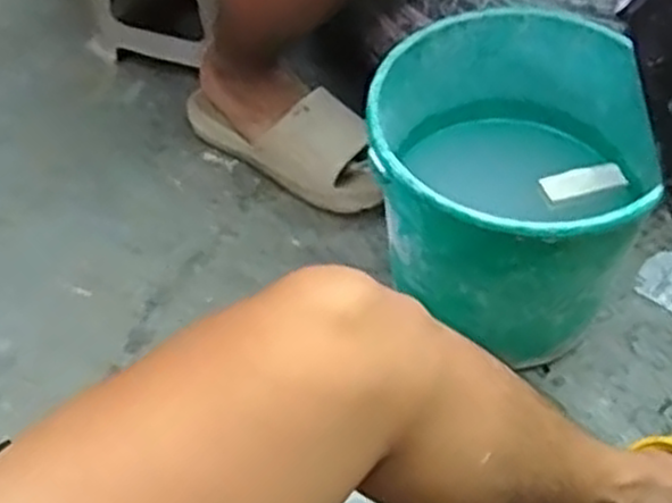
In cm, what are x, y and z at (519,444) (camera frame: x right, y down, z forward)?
(12.2, 12.9, 55.9)

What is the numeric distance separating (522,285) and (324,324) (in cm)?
33.5

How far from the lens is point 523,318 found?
770mm

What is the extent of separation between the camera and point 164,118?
3.611ft

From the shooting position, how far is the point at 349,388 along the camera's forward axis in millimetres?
432

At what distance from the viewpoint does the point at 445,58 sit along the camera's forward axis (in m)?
0.838

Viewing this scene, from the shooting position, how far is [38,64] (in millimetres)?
1166

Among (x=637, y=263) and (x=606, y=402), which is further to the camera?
(x=637, y=263)

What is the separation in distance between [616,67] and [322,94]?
1.072 feet

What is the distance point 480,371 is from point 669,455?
0.967 ft

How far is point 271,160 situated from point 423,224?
33.3 centimetres

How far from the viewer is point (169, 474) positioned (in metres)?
0.410

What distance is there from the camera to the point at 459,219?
68.0 centimetres

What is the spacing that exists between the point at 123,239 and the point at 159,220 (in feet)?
0.151

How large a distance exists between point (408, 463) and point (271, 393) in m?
0.115

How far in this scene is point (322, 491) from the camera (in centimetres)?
44.5

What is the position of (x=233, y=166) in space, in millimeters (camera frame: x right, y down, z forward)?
(-119, -100, 1048)

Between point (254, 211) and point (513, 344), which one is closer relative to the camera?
point (513, 344)

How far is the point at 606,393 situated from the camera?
849mm

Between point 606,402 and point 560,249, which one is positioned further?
point 606,402

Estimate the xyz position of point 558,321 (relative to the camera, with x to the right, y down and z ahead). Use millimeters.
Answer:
(210, 66, 789)

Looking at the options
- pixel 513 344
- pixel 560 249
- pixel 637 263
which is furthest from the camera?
pixel 637 263

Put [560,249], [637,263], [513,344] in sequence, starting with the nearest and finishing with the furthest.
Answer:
[560,249] < [513,344] < [637,263]
